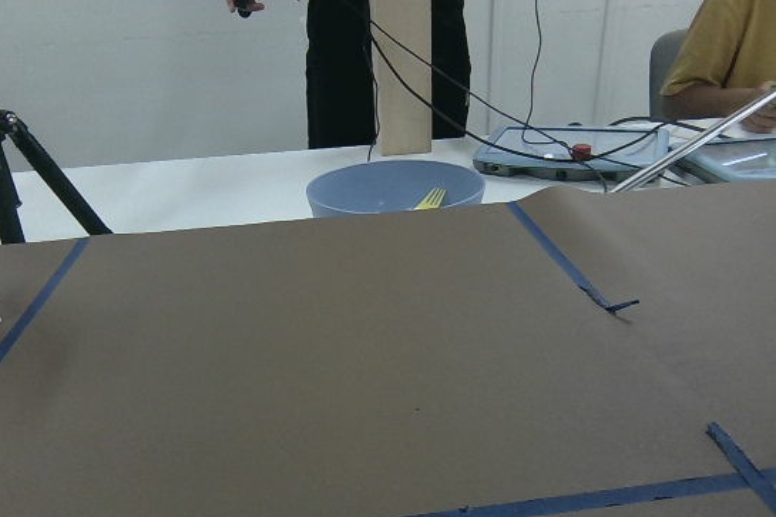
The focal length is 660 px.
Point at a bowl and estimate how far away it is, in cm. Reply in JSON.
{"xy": [378, 185], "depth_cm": 80.1}
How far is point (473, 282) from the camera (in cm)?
49.1
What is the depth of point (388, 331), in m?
0.435
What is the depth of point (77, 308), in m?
0.484
